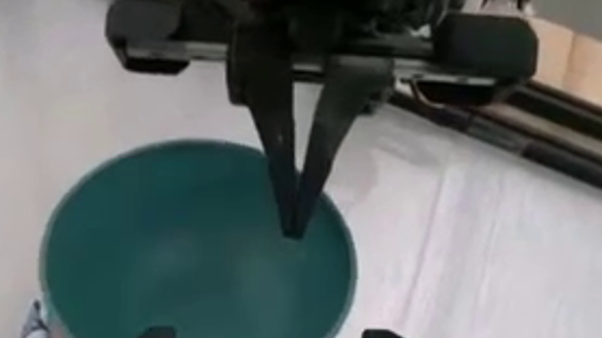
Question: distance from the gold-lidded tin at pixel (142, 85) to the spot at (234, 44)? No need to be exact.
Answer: I'd need a view that shows the gold-lidded tin, and this one doesn't.

